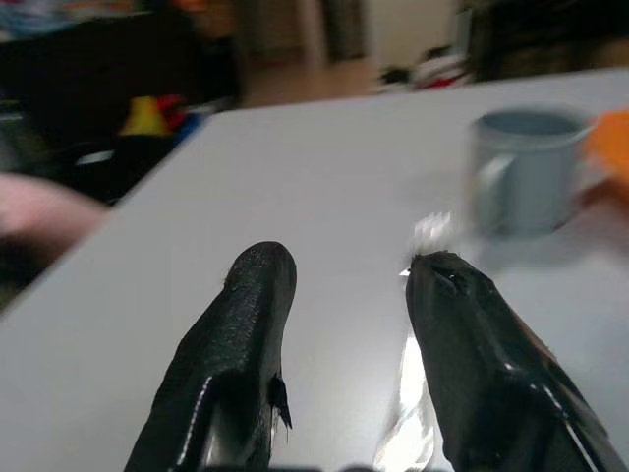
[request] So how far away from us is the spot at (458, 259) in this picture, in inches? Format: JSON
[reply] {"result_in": 3.4}
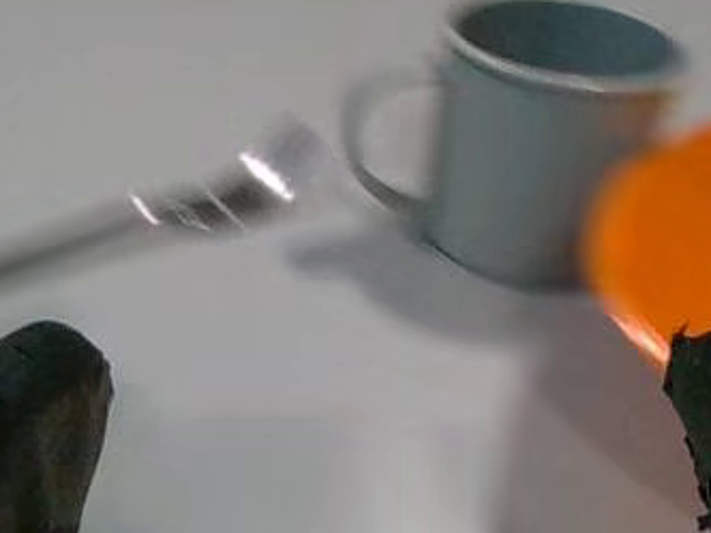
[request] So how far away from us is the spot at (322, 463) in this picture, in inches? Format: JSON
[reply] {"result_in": 9.7}
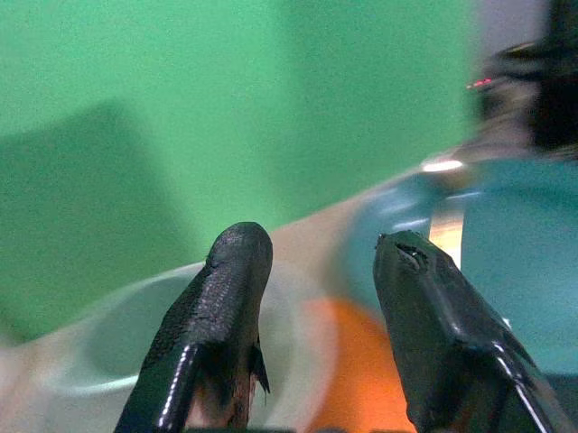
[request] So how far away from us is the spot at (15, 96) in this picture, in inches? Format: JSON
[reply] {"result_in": 11.2}
